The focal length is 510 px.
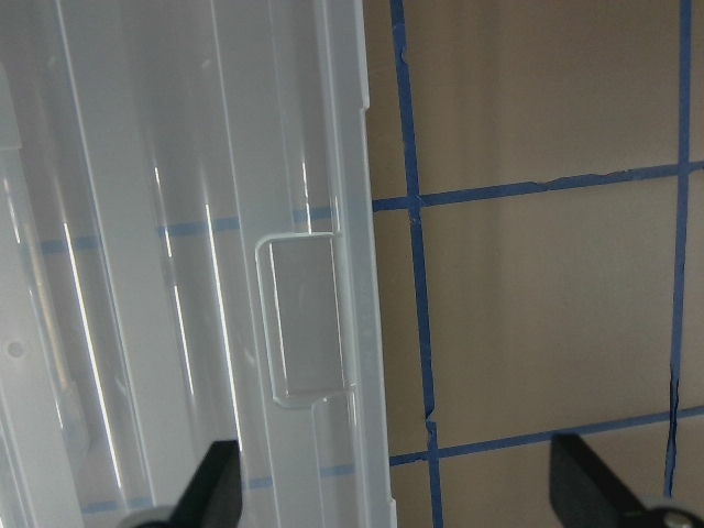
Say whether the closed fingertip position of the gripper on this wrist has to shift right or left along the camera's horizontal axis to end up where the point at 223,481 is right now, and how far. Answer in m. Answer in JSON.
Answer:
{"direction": "left", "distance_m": 0.044}

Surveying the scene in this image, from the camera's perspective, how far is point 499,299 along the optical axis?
455 millimetres

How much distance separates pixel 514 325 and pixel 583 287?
0.071 metres

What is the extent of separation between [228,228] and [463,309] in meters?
0.214

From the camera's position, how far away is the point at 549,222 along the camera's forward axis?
44.3 centimetres

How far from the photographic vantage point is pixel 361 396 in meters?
0.265

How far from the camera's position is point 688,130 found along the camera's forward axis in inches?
17.18

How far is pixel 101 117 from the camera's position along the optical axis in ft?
1.265

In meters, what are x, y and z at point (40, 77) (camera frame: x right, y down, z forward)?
(-0.231, -0.137, 0.373)

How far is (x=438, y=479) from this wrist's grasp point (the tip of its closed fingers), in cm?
37.0

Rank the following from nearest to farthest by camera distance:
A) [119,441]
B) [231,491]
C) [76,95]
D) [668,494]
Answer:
[231,491] → [76,95] → [119,441] → [668,494]

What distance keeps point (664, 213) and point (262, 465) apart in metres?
0.427

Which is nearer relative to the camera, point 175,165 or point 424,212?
point 175,165

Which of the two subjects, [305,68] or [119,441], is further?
[119,441]

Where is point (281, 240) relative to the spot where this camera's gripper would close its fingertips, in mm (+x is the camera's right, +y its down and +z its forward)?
(-72, -77, 262)

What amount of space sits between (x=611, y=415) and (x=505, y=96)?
0.320 metres

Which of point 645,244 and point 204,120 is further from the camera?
point 645,244

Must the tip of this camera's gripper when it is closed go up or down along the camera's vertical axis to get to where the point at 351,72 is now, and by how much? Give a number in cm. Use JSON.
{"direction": "up", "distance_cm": 13.8}

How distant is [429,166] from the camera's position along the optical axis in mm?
421

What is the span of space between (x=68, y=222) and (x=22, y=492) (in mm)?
221

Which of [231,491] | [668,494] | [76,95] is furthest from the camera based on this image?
[668,494]

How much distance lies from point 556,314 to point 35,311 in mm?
441

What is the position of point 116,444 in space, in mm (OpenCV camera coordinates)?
(-207, 157, 444)

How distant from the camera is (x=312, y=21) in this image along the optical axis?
384 mm

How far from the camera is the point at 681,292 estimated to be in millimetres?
472

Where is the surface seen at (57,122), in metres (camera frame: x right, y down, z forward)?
(-0.222, -0.106, 0.382)

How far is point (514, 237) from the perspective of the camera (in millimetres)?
442
